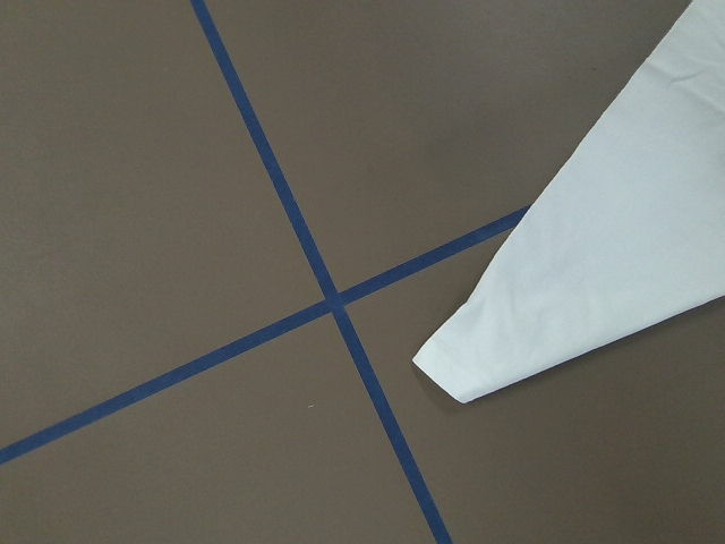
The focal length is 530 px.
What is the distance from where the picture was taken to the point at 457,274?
1.254 ft

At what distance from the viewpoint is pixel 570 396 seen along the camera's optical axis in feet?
1.215

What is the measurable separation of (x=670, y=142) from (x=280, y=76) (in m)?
0.298

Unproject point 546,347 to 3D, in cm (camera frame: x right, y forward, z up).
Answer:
(12.7, 36.6, -5.0)

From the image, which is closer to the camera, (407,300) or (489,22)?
(407,300)

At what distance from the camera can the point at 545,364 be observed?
36.4cm

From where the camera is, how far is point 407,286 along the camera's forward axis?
0.381 metres

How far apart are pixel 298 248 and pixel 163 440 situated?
0.535ft

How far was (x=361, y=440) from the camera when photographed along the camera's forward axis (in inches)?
14.41

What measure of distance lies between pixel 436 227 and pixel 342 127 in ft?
0.339

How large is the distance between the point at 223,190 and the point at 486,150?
0.198 metres

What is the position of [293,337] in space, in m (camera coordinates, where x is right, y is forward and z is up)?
(-0.049, 0.375, -0.044)

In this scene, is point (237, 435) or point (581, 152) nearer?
point (237, 435)

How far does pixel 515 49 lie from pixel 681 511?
35.3 centimetres

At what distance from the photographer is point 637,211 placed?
0.386 metres

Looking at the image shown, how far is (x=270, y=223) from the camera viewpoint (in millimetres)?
387

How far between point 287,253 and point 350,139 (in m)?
0.098

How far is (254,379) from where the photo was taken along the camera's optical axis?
1.219 feet

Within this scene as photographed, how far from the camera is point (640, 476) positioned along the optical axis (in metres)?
0.362

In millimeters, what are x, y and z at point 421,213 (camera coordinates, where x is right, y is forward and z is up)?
(43, 388, 45)
